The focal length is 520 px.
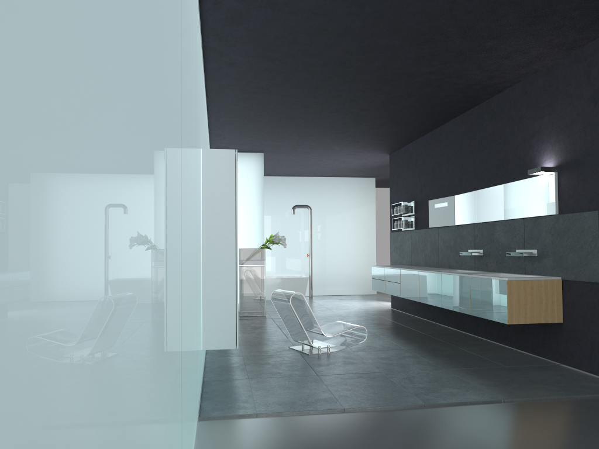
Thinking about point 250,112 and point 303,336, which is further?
point 250,112

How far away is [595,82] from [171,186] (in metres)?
5.64

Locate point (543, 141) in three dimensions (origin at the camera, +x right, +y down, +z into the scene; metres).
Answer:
(3.19, -1.23, 6.77)

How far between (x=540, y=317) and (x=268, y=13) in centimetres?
471

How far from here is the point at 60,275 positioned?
584 mm

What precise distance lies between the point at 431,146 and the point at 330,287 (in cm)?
720

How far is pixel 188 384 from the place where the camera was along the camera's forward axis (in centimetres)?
305

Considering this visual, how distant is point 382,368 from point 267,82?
4126mm

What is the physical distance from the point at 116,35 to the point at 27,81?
0.48 metres

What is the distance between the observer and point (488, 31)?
5602 mm

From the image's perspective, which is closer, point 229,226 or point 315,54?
point 229,226

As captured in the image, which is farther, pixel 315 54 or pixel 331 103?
pixel 331 103

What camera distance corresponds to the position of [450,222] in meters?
9.36

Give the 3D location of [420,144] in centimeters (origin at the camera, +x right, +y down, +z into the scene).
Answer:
(253, -191, 1088)

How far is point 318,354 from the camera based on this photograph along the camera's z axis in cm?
716

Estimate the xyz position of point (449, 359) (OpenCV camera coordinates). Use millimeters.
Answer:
(1955, 1617, 6758)

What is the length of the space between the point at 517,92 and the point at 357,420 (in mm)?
5311

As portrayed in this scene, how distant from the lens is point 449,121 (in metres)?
9.51

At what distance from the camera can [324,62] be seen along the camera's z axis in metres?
6.49

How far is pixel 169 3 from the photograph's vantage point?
193cm

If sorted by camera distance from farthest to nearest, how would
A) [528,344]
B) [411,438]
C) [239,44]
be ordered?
[528,344] > [239,44] > [411,438]

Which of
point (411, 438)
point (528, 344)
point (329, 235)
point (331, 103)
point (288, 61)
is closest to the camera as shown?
point (411, 438)

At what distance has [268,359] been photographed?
6.84m
